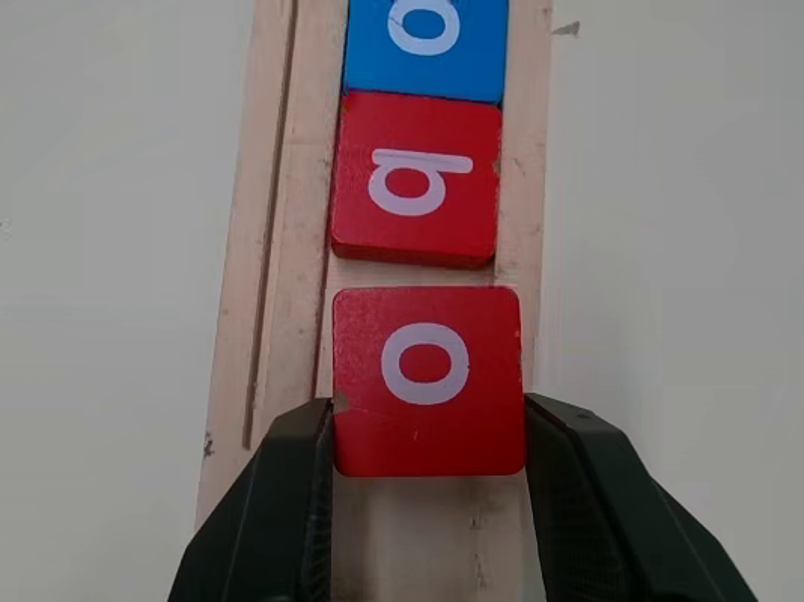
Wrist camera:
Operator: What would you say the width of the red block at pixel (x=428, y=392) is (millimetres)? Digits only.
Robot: 29
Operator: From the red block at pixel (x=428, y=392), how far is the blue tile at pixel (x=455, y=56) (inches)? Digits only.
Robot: 2.6
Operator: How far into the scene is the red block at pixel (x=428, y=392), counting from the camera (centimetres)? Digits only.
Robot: 9.3
